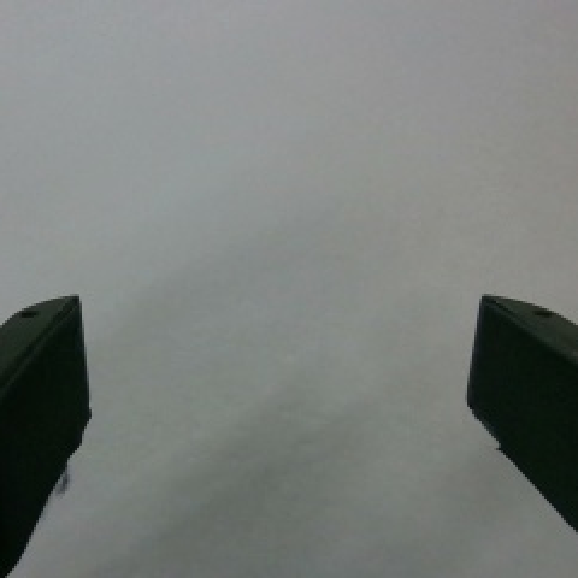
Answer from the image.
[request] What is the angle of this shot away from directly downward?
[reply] 33°
